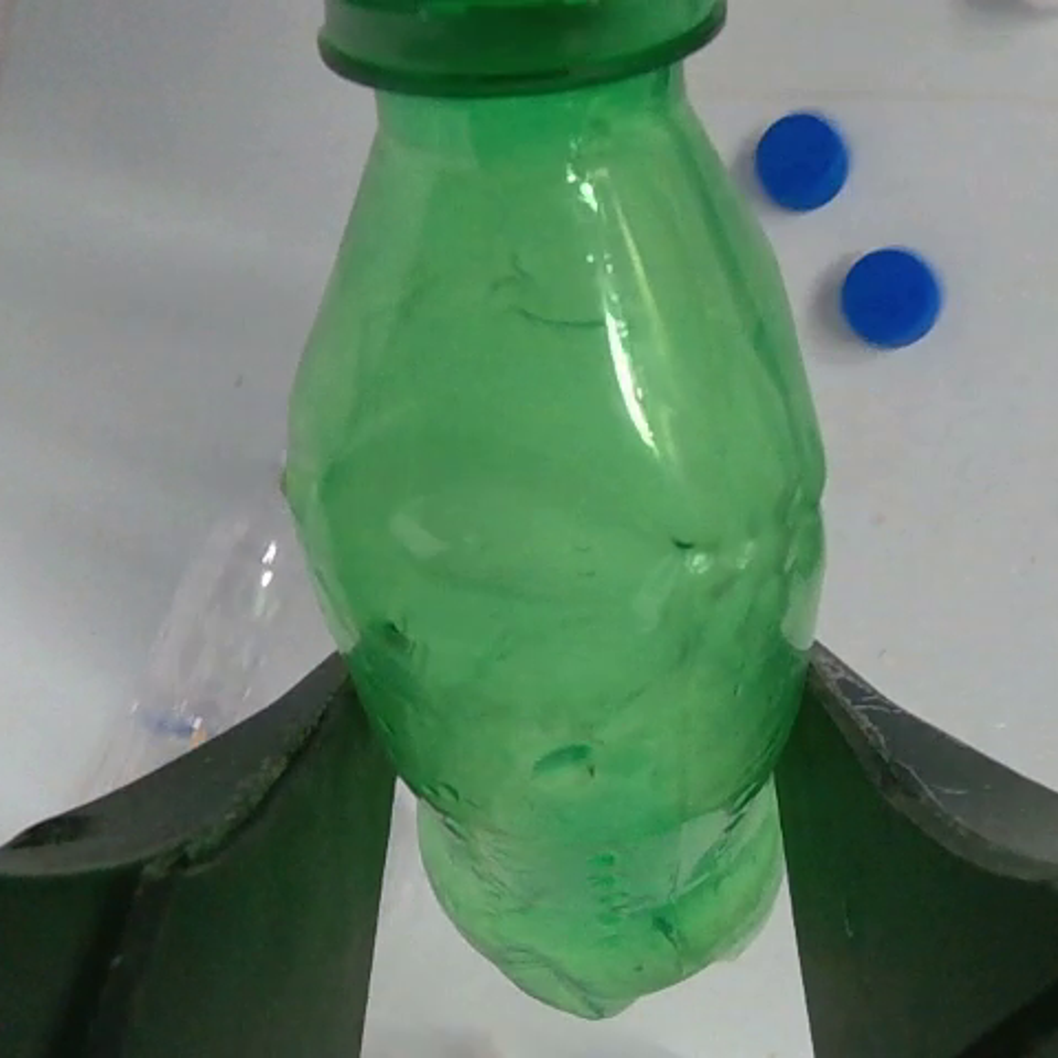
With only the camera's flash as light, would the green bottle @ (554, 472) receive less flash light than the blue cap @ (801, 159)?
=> No.
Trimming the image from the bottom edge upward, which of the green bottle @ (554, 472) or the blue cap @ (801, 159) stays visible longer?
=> The blue cap.
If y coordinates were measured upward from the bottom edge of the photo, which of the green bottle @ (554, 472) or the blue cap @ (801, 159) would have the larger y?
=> The blue cap.
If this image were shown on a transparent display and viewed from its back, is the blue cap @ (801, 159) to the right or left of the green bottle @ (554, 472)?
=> Left.
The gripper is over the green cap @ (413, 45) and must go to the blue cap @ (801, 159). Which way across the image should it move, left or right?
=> Right.
